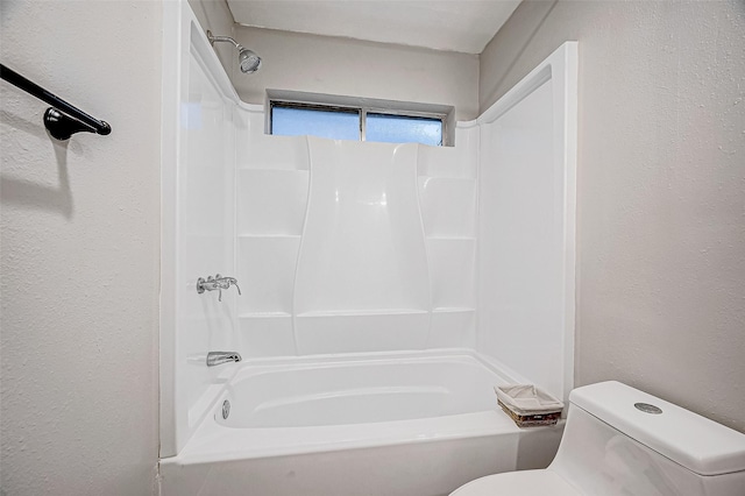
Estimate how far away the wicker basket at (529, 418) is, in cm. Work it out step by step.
Endpoints: (498, 405), (561, 415)
Real size ≈ 25.6 cm
Apparent size = √((561 − 498)² + (415 − 405)²) = 64 px
Focal length ≈ 320 px
Depth = focal length × real size / apparent size = 320 × 25.6 / 64 = 128.0 cm
